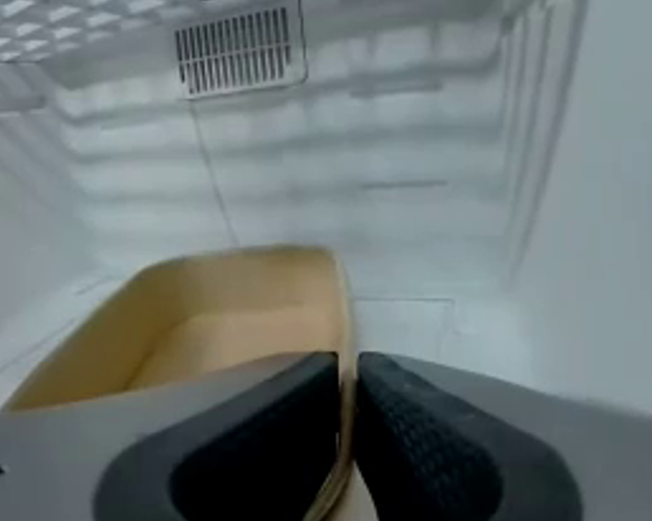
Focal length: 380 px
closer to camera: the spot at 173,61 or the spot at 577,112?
the spot at 577,112
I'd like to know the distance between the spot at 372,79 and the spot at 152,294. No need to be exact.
17 cm
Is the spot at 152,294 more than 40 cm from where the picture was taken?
no
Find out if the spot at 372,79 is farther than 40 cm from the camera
no
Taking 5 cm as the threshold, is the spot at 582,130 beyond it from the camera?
yes
